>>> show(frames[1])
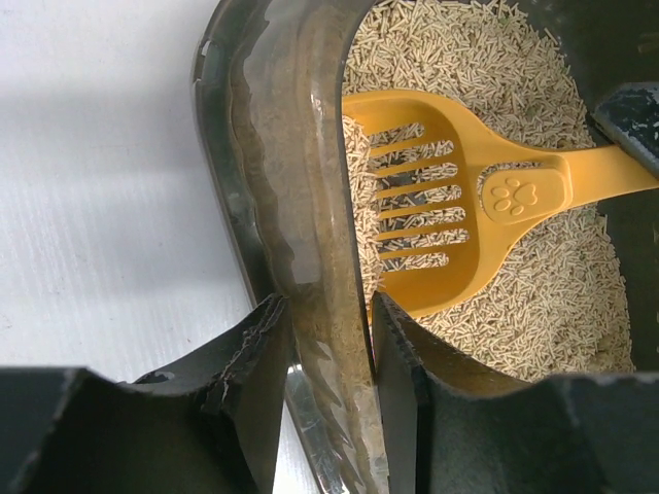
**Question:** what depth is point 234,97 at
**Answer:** It's about 5.0 inches away.

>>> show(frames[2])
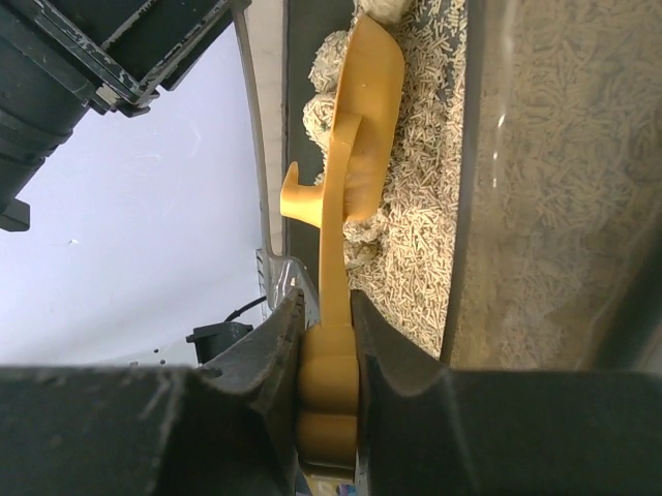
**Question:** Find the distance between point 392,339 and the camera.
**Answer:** It's 3.8 inches away.

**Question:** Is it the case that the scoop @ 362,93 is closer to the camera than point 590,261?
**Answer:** no

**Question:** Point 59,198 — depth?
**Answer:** Roughly 25.5 inches from the viewpoint.

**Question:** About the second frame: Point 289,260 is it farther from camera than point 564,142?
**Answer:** yes

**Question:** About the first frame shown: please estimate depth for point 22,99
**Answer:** That's 6.7 inches.

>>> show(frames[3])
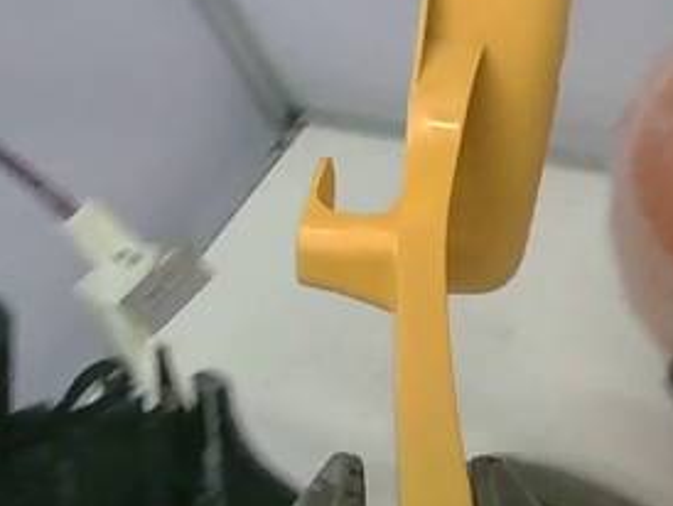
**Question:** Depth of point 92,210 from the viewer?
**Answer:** 17.4 inches from the camera.

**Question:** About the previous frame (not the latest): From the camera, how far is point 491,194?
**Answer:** Around 6.9 inches.

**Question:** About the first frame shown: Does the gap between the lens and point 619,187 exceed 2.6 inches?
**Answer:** yes

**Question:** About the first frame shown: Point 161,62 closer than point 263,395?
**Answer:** no

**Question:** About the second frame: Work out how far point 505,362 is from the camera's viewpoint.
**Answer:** I'd estimate 7.2 inches.

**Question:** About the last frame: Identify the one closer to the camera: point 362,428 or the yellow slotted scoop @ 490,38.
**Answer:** The yellow slotted scoop @ 490,38, by the look of it.

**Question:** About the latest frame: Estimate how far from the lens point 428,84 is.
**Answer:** Estimated at 7.1 inches.

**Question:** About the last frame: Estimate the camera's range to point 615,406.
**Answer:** The depth is 25.2 inches.

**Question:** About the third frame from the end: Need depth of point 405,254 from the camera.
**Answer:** 8.0 inches or so.

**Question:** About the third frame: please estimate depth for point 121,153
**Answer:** Somewhere near 37.9 inches.

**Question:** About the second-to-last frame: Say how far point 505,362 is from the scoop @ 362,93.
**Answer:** Somewhere around 5.5 inches.

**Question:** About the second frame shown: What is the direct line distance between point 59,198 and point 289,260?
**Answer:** About 20.7 inches apart.

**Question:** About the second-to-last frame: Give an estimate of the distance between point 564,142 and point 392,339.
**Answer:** I'd say 4.0 inches.

